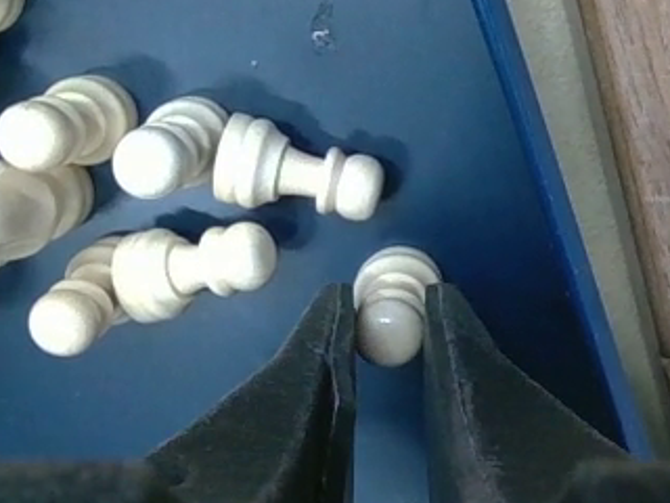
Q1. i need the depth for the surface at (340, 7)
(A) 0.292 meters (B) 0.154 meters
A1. B

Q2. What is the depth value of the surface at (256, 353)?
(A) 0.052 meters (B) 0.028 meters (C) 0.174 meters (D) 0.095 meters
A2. C

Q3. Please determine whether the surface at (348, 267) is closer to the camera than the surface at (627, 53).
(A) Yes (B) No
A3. B

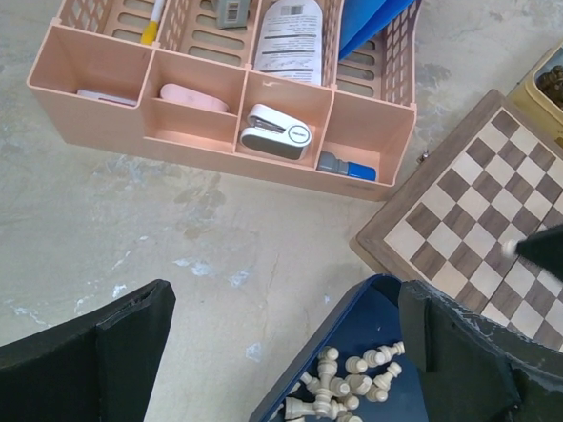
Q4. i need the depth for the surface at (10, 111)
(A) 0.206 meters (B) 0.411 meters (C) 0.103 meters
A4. B

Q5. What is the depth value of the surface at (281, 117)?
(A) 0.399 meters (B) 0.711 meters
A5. A

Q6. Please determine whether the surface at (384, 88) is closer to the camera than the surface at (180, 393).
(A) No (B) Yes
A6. A

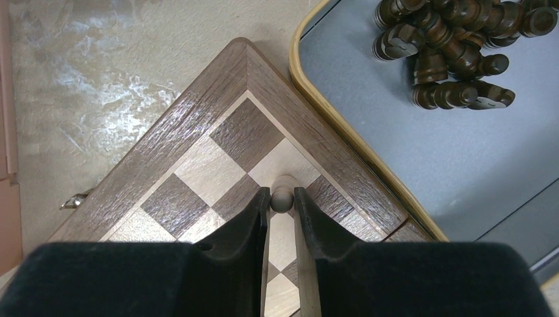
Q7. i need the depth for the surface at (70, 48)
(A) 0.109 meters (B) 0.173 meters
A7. B

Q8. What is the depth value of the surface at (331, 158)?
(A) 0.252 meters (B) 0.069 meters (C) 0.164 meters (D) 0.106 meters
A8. C

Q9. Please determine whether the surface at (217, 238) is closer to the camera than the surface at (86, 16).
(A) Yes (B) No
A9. A

